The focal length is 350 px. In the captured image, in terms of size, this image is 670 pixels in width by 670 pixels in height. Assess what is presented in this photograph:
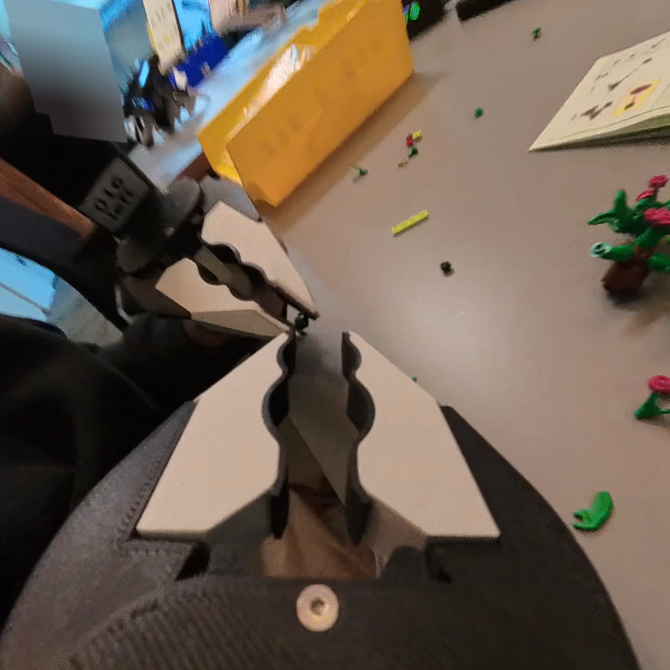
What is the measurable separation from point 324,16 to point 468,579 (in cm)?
75.9

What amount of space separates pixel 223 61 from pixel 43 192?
104.3cm

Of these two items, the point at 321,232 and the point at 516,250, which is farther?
the point at 321,232

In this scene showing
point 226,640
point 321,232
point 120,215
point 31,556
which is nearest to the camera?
point 226,640

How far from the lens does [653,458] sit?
14.3 cm

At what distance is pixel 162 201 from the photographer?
0.232m

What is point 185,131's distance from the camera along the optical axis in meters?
1.027

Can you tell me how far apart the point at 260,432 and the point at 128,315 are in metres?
1.186

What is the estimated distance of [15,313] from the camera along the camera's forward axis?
12.742ft

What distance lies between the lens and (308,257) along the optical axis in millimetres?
385

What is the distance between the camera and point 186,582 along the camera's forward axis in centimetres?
4.9

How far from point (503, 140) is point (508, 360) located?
8.77 inches

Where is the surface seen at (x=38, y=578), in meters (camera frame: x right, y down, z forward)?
(-0.048, 0.039, 0.051)

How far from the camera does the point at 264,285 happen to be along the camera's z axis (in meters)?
0.205

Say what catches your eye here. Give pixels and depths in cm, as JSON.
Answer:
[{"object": "yellow bin", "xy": [309, 97], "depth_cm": 46.1}]

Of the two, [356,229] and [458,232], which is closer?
[458,232]

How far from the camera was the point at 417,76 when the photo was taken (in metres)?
0.508

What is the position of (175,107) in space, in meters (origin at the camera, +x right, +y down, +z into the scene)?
(-0.493, -0.689, 1.122)
